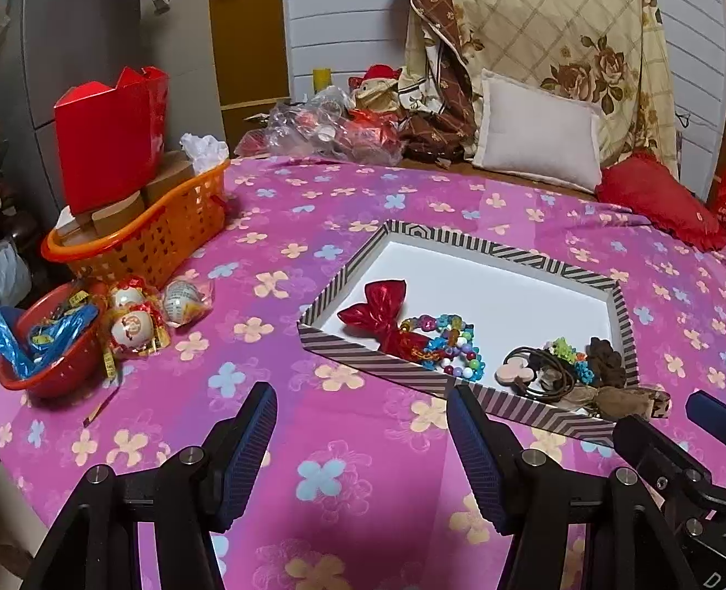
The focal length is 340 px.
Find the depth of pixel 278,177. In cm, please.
From the viewpoint of this photo, pixel 278,177 is 70.2 centimeters away.
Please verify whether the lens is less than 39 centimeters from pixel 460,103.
nope
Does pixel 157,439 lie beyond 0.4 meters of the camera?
nope
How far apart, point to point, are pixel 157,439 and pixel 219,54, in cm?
The distance separating pixel 157,439 and pixel 219,54 is roughly 143.8 centimeters.
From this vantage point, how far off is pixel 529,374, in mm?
Pixel 529,374 has a depth from the camera of 271 millimeters.
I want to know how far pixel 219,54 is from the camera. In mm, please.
From where the picture was taken, pixel 219,54 is about 1046 millimeters away.
